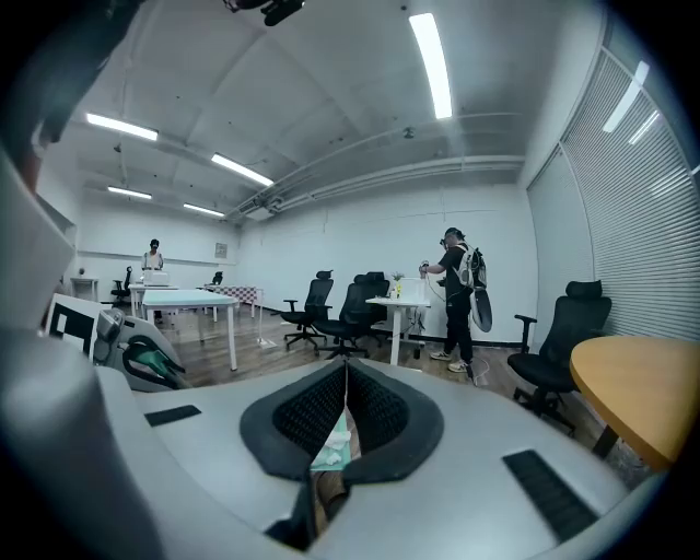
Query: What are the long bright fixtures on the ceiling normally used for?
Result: Lighting the room
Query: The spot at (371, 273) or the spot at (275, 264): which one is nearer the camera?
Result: The spot at (371, 273).
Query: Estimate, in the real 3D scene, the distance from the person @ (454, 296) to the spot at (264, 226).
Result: 17.5 ft.
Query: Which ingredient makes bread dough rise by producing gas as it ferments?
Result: Yeast
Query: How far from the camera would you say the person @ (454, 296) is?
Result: 5.1 ft.
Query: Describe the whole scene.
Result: A gripper with two black textured jaws fills the bottom of the view, with a crumpled pale item visible through the gap between them. Beyond it is a room with a wood-look floor, white tables, black office chairs and a rounded wooden table on the right. One person wearing a backpack and headgear stands at a white table, and another stands at the far end of the room.
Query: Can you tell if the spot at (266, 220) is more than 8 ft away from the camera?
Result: Yes.
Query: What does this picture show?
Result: It shows a wide fisheye view from a gripper with dark jaws, looking into a white-walled room with tables, black office chairs and people standing at work.
